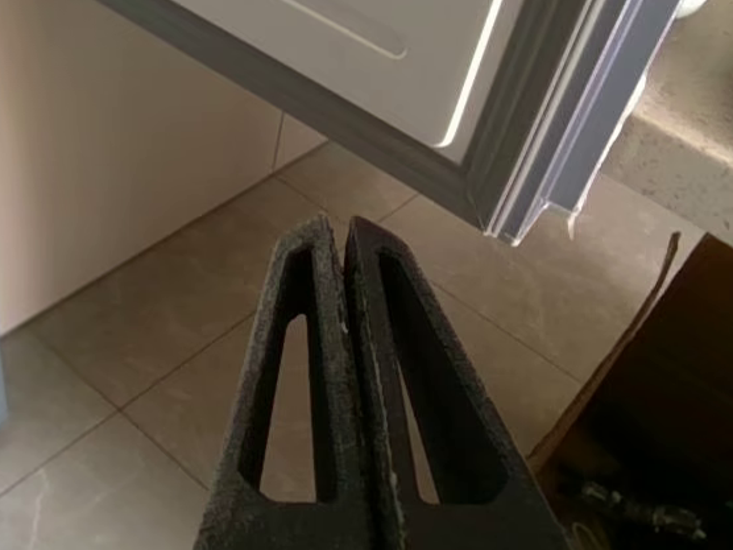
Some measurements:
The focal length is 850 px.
Operator: How much depth separates point column 632, row 40 from point column 75, row 366 in cm?
Robot: ~84 centimetres.
Operator: Taking 180 centimetres as the threshold, is point column 520, row 364 beyond it from the camera?
Robot: Nope.
Operator: how far apart point column 75, row 366 and point column 496, row 141
Report lengths in cm.
Robot: ~99 centimetres.
Operator: How much farther off is point column 21, row 123 than point column 496, row 141 in cm?
Robot: ~56 centimetres.
Operator: Let me check the distance from point column 632, row 40 to point column 520, row 364. Report lengths in cm.
Robot: ~103 centimetres.
Operator: Measure point column 21, row 123 to point column 66, row 17, straight line. Report lengths in cm.
Robot: ~14 centimetres.
Operator: What distance is point column 66, row 17 from the camera at in cm?
Robot: ~96 centimetres.
